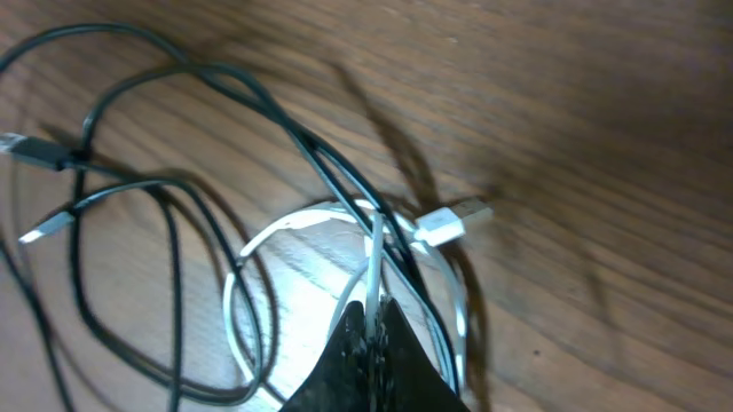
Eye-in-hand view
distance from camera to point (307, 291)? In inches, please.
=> Its depth is about 6.7 inches.
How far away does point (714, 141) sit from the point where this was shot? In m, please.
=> Maybe 0.123 meters.
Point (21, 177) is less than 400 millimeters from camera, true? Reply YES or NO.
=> YES
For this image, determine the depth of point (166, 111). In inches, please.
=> That's 7.3 inches.
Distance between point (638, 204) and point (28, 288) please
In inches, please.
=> Looks like 12.6 inches.
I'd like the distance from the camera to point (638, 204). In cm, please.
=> The camera is 13.1 centimeters from point (638, 204).
